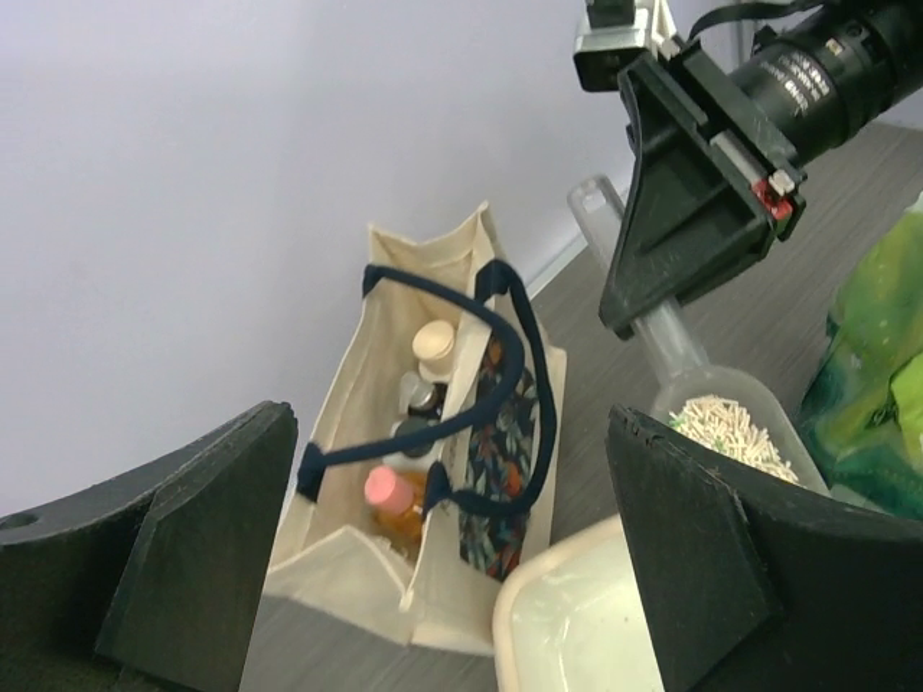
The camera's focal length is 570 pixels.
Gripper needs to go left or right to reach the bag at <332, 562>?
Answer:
Left, no doubt.
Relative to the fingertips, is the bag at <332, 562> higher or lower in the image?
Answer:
In the image, the bag at <332, 562> appears lower than the fingertips.
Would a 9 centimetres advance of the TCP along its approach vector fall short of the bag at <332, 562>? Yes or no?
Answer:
no
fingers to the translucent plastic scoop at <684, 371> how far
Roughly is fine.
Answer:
roughly 15 centimetres
